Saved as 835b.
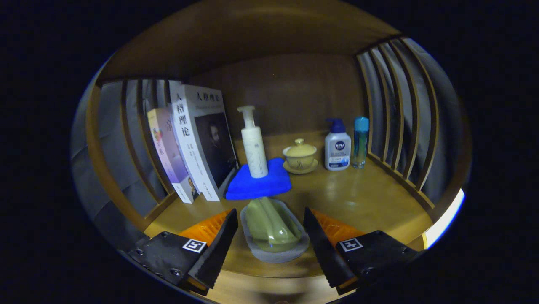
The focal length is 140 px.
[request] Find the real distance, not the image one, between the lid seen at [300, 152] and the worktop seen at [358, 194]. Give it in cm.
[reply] 16.0 centimeters.
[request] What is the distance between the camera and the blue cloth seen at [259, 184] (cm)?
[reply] 26.5 centimeters.
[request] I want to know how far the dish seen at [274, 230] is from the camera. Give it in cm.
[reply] 12.7 centimeters.
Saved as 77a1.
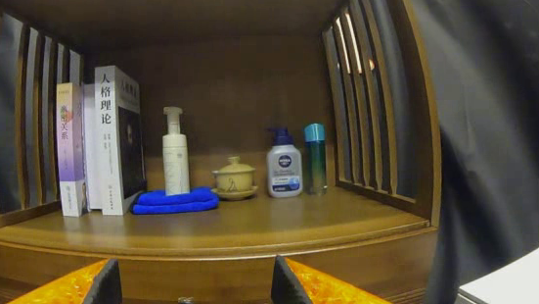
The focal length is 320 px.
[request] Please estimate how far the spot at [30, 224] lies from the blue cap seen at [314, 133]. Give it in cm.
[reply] 49.0 centimeters.
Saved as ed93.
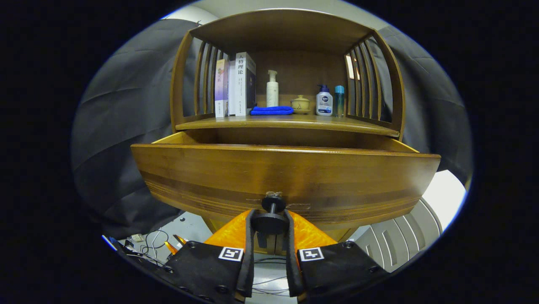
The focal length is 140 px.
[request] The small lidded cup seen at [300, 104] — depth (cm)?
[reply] 45.3 centimeters.
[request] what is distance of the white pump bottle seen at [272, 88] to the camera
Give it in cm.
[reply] 43.2 centimeters.
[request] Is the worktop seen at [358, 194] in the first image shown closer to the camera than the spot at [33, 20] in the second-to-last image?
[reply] Yes.
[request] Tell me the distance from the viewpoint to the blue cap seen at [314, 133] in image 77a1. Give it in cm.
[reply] 57.1 centimeters.
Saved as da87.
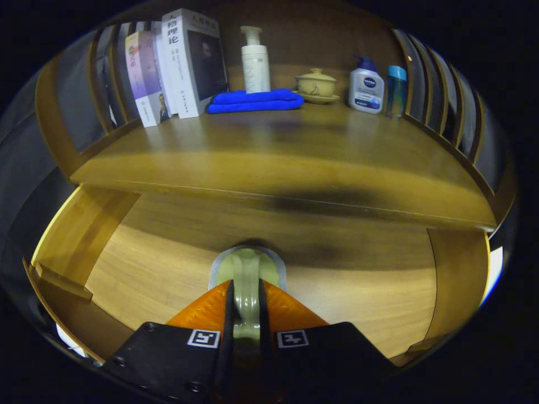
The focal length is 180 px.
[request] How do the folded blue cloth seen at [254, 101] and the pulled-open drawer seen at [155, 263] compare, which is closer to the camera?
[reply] The pulled-open drawer.
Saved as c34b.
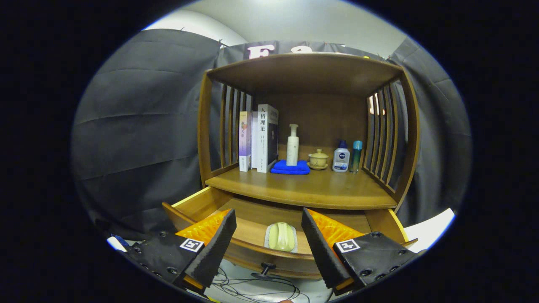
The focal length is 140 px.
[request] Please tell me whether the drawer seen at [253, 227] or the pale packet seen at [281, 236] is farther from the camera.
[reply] The drawer.
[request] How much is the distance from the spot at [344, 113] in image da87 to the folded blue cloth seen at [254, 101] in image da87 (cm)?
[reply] 13.6 centimeters.
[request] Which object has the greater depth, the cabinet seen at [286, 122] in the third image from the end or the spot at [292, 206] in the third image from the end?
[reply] The cabinet seen at [286, 122] in the third image from the end.
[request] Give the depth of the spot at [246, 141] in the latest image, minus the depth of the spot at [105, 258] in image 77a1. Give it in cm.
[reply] 18.8 centimeters.
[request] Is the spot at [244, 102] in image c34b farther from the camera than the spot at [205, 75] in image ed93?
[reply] Yes.
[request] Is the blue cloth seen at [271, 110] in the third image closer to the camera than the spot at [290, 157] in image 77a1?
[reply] Yes.
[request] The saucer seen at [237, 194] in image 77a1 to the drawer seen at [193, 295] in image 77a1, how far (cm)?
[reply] 28.4 centimeters.
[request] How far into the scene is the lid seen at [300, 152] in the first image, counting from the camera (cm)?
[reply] 30.0 centimeters.
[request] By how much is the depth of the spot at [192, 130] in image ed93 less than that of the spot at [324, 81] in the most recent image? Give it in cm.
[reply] 6.9 centimeters.
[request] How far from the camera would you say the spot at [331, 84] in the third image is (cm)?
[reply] 47.7 centimeters.
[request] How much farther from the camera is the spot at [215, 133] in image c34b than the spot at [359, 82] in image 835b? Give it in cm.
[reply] 68.8 centimeters.
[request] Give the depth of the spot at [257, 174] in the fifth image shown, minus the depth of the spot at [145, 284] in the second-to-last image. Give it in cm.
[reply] 29.4 centimeters.
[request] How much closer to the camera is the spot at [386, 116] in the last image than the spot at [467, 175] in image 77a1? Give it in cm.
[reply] 61.4 centimeters.
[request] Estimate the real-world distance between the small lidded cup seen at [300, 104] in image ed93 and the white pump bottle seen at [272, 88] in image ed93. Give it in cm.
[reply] 11.9 centimeters.
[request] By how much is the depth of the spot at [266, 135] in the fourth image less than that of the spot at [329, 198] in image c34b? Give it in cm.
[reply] 13.0 centimeters.
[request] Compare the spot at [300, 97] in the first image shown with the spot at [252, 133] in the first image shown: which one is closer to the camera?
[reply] The spot at [252, 133] in the first image shown.
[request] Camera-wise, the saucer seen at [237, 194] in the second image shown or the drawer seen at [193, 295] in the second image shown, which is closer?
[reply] The drawer.
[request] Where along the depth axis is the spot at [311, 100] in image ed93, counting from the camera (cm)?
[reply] 52.4 centimeters.
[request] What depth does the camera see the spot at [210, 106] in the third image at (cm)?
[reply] 41.3 centimeters.
